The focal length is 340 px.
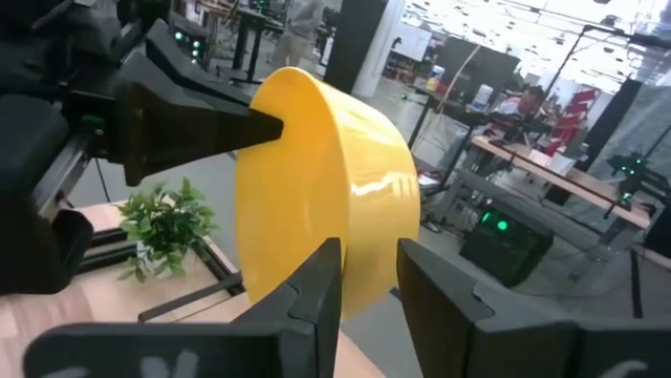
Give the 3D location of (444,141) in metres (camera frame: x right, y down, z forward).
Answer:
(1.121, -0.519, 3.549)

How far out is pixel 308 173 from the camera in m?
0.195

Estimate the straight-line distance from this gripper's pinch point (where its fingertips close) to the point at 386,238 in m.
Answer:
0.013

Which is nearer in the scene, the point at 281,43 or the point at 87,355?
the point at 87,355

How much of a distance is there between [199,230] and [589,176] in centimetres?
307.9

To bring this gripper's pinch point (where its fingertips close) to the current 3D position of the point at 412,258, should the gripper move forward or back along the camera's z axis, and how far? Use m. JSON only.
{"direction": "back", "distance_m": 0.021}

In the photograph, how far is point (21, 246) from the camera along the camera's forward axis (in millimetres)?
99

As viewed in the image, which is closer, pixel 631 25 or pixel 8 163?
pixel 8 163

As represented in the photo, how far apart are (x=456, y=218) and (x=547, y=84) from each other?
1.574 metres

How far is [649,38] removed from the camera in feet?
10.557

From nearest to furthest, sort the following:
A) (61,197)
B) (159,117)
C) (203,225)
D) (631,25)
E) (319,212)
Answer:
(61,197) → (159,117) → (319,212) → (203,225) → (631,25)

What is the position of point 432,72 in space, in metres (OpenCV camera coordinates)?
(0.908, -1.116, 3.214)

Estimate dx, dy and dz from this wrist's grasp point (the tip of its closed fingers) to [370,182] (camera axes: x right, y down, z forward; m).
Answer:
(0.001, -0.022, 0.008)

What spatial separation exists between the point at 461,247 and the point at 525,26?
8.329 feet

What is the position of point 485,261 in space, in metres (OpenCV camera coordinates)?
(1.177, 0.559, 2.672)

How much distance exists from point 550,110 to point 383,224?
3.707 meters

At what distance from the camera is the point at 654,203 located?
2.421 meters

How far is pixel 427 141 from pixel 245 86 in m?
2.477

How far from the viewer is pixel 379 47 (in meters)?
5.601

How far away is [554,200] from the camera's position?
4.525 metres

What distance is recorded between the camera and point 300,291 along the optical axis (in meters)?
0.070

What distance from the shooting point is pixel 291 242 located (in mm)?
202

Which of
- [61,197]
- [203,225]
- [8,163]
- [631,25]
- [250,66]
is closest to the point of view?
[8,163]

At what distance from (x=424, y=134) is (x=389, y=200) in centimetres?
371.1

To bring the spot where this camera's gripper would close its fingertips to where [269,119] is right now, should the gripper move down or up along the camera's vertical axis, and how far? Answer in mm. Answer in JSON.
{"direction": "up", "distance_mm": 56}

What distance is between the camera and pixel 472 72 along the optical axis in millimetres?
3028

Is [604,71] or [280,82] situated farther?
[604,71]
